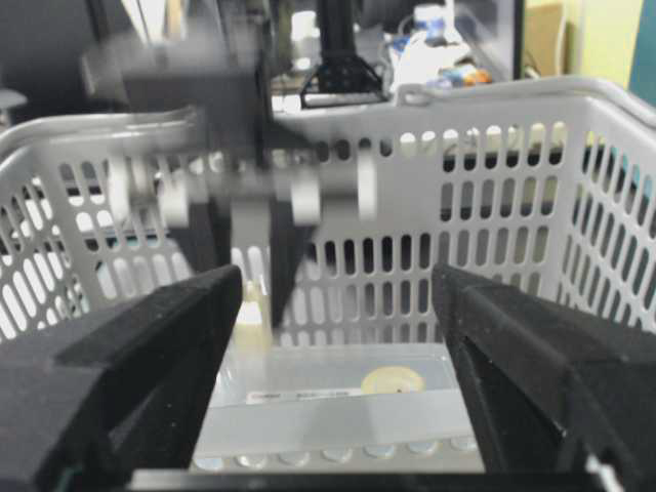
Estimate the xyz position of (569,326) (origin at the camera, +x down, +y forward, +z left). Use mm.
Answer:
(11, 102, -37)

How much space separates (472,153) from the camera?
445 millimetres

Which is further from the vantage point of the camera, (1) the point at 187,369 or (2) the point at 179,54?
(2) the point at 179,54

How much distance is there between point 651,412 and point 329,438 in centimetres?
16.3

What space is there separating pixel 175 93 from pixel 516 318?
0.200 m

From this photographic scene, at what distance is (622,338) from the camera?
9.5 centimetres

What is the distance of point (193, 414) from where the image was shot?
0.410 ft

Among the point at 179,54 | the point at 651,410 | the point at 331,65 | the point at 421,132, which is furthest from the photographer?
the point at 331,65

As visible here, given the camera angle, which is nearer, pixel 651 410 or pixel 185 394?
pixel 651 410

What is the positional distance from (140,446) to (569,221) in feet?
1.148

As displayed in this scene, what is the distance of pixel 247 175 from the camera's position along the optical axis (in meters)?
0.287

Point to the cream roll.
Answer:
(249, 308)

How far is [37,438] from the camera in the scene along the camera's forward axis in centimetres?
7.8

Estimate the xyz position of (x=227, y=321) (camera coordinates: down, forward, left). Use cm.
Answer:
(1.4, 14.5, 2.1)

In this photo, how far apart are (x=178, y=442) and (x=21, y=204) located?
11.65 inches

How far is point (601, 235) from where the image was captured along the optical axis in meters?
0.385

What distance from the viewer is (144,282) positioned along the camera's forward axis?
45.6 centimetres

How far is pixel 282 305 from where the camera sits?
1.011 ft
